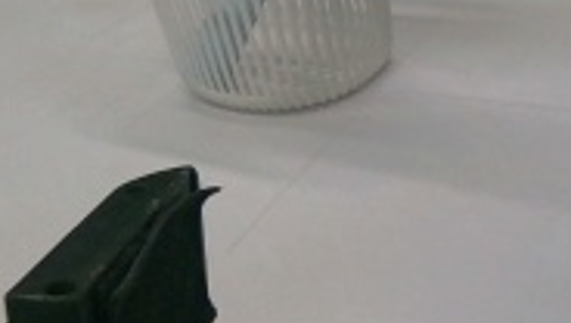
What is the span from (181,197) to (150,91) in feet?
1.09

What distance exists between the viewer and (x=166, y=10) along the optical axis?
13.92 inches

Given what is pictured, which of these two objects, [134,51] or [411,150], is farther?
[134,51]

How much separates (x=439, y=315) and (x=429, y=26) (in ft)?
0.76

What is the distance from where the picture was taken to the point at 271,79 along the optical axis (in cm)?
34.1

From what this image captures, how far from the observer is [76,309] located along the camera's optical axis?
0.07 meters

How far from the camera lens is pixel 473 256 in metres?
0.24

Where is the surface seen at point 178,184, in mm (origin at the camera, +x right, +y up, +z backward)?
(-14, -3, -93)

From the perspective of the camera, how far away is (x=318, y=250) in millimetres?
263

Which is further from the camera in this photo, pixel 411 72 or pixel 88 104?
pixel 88 104

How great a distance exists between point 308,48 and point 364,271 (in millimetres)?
128

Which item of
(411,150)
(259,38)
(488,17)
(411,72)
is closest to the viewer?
(411,150)

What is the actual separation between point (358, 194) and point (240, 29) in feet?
0.33

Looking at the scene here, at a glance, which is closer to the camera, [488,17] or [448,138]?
[448,138]

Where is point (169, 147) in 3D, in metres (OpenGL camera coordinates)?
(-0.057, 0.007, -0.353)

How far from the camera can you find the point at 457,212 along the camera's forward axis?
26.2cm

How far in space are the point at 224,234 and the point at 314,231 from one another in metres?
0.04

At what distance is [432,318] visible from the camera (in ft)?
0.73

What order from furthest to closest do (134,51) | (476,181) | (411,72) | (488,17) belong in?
(134,51) → (488,17) → (411,72) → (476,181)

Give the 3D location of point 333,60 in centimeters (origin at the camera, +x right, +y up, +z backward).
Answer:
(2.5, 5.0, -33.9)

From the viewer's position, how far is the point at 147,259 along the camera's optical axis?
3.12 inches

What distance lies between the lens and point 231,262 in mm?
270

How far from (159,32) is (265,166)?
0.677 feet
